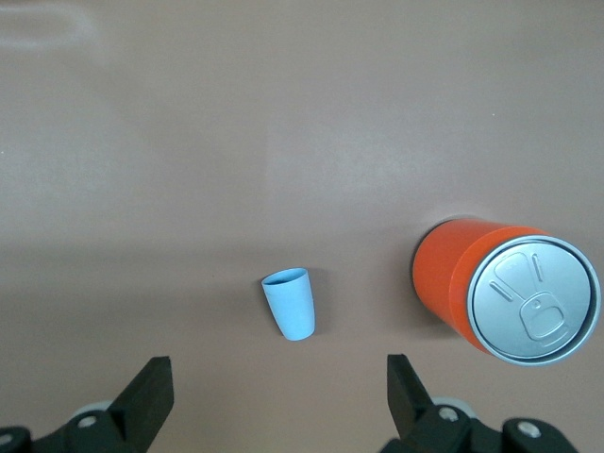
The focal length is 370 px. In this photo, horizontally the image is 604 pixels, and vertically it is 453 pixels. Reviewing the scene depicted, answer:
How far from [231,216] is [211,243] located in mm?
60

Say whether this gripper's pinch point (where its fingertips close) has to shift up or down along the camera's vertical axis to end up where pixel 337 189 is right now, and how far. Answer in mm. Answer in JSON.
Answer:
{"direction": "up", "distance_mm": 127}

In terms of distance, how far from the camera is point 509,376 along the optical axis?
662 mm

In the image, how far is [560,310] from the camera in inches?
17.63

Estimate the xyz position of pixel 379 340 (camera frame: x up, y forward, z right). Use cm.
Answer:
(-20.3, 65.8, 13.6)

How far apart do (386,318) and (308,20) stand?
53.0 centimetres

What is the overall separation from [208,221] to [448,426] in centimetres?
57.9

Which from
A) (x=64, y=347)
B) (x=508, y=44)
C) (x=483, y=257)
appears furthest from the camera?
(x=64, y=347)

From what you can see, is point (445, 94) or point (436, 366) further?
point (436, 366)

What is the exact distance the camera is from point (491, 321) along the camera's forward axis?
0.449 metres

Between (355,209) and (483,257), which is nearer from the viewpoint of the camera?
(483,257)

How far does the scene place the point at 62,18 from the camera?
1.985 ft

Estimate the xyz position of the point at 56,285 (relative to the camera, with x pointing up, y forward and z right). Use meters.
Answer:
(-0.103, 0.647, -0.444)

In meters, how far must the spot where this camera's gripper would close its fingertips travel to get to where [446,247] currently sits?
0.430

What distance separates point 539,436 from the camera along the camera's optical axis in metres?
0.093

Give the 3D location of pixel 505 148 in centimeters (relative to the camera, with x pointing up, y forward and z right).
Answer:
(13.6, 62.3, 34.5)

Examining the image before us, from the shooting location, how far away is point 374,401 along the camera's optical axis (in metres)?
0.669

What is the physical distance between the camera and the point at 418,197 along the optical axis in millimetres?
632

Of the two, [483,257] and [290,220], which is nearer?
[483,257]

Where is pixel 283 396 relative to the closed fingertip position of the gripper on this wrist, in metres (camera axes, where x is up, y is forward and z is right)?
(-0.251, 0.504, -0.027)

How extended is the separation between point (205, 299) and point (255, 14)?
0.494 m

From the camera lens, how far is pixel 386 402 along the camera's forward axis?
669 millimetres

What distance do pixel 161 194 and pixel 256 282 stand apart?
22.4 cm

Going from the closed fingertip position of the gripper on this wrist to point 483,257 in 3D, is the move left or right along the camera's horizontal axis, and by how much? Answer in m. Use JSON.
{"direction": "right", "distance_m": 0.232}

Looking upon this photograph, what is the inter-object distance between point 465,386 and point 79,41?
0.906 m

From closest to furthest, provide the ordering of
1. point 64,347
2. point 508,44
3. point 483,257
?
point 483,257 < point 508,44 < point 64,347

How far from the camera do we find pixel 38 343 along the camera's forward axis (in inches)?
25.85
